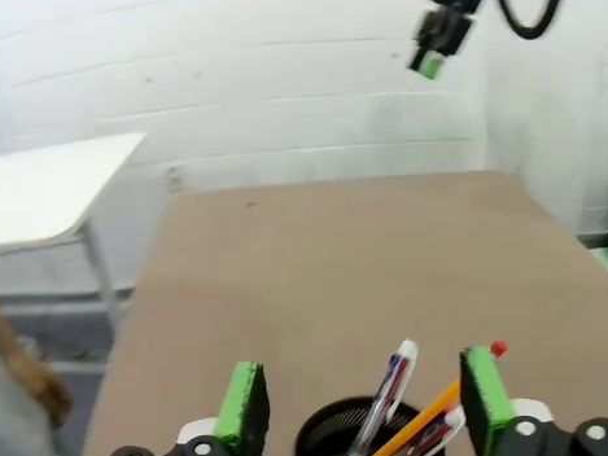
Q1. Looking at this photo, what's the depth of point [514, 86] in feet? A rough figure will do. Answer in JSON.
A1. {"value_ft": 5}

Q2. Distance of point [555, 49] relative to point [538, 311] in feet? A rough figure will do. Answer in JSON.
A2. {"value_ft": 5}

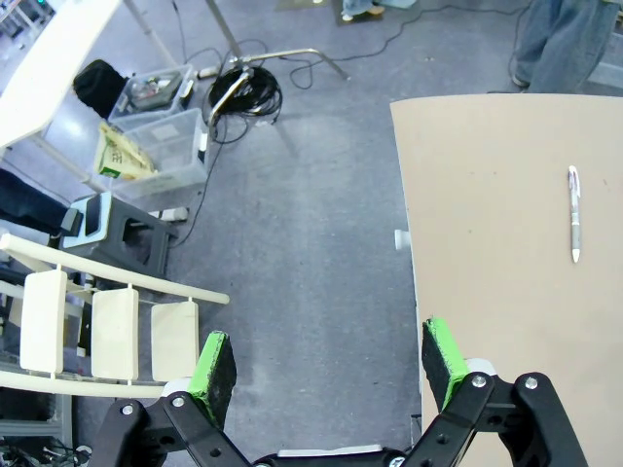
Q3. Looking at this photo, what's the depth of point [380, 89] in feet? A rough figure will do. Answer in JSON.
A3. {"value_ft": 5}

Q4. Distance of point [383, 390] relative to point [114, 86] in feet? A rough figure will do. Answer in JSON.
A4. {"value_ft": 7}

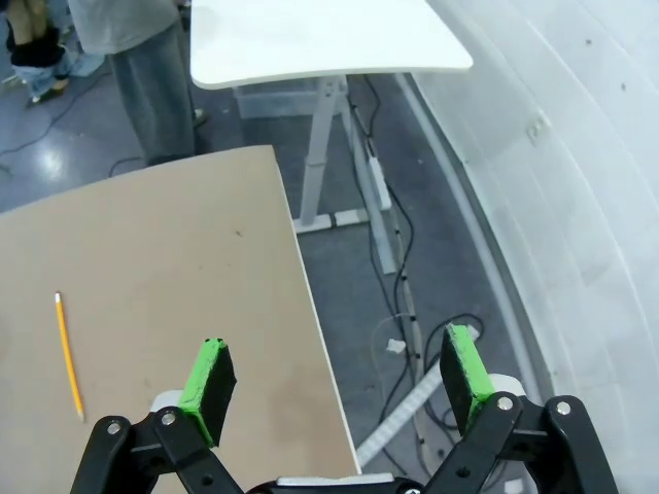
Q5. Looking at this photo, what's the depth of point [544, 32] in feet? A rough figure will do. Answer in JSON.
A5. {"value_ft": 3}

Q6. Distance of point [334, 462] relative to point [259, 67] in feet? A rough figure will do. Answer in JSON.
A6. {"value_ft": 2}

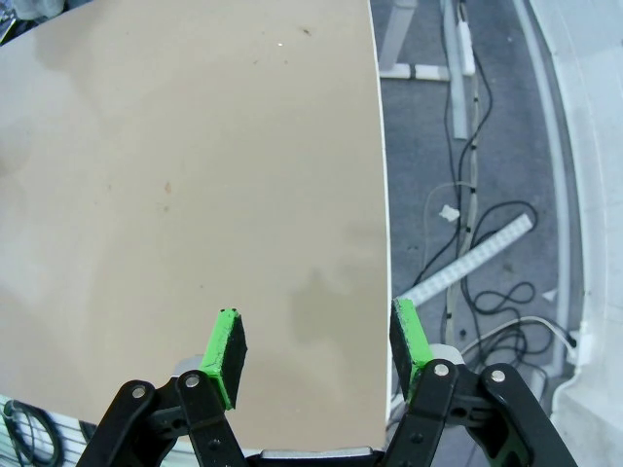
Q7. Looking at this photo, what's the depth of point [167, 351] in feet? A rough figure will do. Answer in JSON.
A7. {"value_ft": 1}

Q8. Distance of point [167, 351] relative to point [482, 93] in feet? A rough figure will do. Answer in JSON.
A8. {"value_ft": 4}

